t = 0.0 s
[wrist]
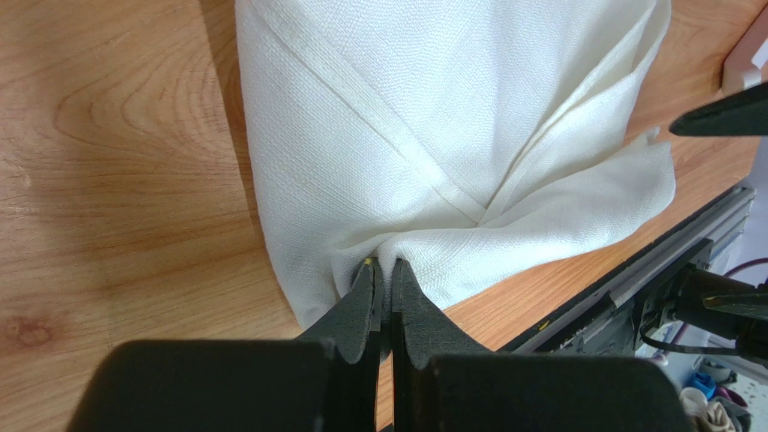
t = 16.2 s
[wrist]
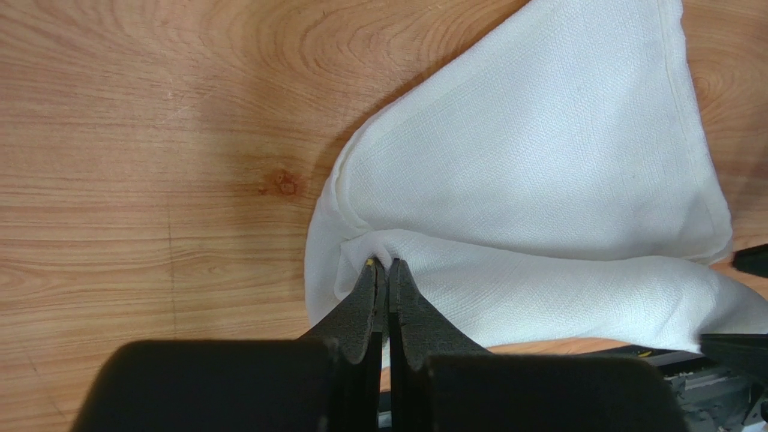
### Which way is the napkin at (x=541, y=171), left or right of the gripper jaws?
right

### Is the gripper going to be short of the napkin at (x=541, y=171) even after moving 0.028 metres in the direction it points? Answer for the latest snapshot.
yes

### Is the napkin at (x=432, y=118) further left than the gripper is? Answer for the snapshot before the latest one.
no

